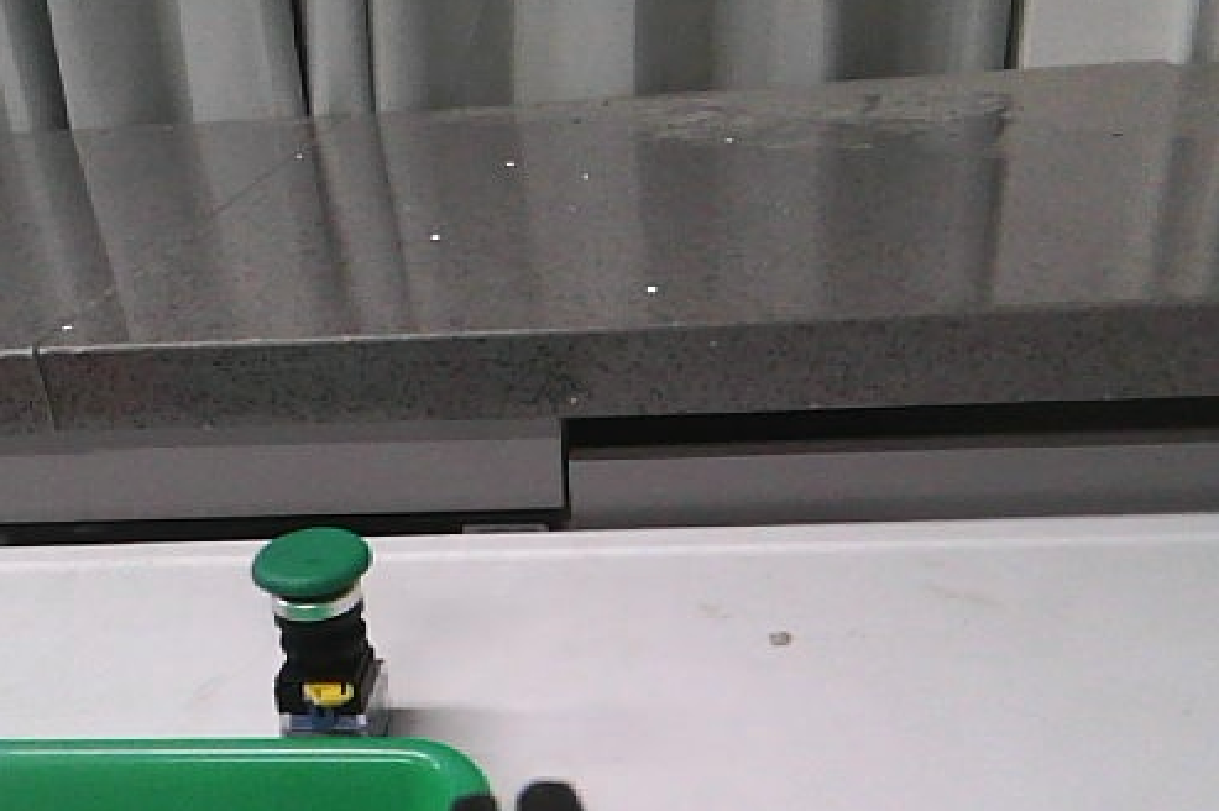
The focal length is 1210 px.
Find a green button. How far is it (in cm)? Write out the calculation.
Location: (307, 564)
Endpoints: (253, 563), (369, 563)
Apparent span = 369 - 253 = 116 px
Real span ≈ 3.7 cm
Depth = focal length * real span / apparent span = 1210 * 3.7 / 116 = 38.6 cm
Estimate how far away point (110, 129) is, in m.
1.056
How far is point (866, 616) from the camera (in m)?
0.475
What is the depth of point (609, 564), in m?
0.525
